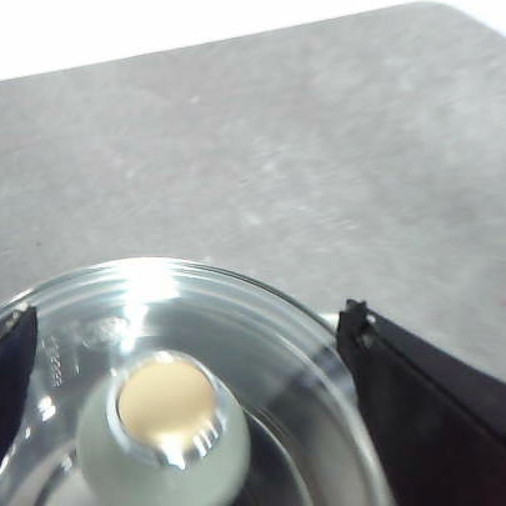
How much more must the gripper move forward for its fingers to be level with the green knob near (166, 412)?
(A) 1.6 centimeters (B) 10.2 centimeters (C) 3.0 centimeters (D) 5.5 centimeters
D
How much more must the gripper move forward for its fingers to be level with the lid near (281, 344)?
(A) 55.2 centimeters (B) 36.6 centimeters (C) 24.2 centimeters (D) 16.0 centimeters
D
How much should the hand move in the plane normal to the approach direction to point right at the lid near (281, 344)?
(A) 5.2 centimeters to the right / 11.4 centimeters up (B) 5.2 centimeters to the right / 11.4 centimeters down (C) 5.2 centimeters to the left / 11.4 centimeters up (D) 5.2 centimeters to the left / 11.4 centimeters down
B
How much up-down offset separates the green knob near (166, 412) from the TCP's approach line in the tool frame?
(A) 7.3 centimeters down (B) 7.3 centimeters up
A
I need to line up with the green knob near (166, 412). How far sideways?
0.9 centimeters to the left
